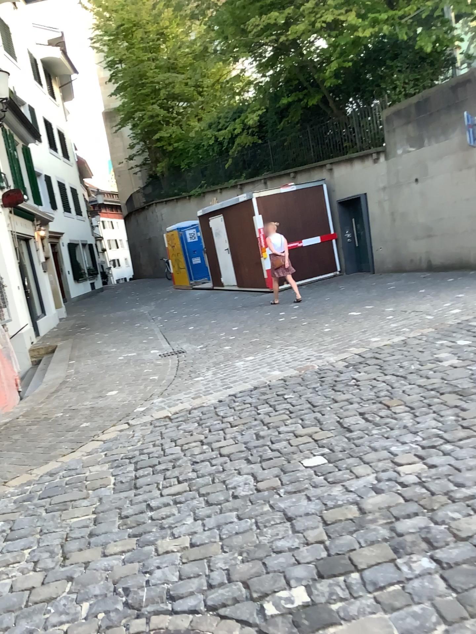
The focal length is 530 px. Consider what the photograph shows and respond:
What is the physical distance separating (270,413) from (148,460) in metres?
1.04

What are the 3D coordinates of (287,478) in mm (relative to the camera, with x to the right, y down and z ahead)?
(284, 940, 2941)

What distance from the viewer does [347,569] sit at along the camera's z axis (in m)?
2.00

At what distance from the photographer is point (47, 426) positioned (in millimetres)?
4801

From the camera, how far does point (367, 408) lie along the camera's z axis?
382 cm

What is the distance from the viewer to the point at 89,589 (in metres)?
2.19

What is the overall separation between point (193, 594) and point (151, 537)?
23.9 inches

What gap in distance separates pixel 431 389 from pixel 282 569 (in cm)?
234

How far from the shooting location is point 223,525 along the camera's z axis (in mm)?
2557

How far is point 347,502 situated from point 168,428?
2046 mm

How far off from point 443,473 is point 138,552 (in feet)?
5.00

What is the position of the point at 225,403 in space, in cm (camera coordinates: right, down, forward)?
(-10, 82, 462)

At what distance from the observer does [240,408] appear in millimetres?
4414

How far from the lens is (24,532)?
2.85 meters

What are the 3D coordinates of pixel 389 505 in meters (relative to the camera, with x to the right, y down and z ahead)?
(0.70, 0.89, 2.41)

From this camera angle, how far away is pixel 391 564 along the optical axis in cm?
198

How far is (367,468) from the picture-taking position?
2.85 m
